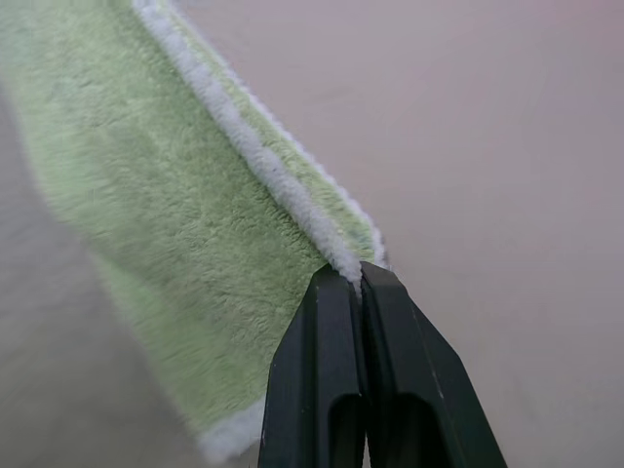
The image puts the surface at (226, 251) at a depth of 10.6 centimetres.
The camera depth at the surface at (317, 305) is 7.3 centimetres.
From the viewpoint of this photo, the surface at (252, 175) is 10.4 centimetres away.
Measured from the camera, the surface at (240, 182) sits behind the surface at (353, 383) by 4.5 centimetres.
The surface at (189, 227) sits 11.1 centimetres from the camera.
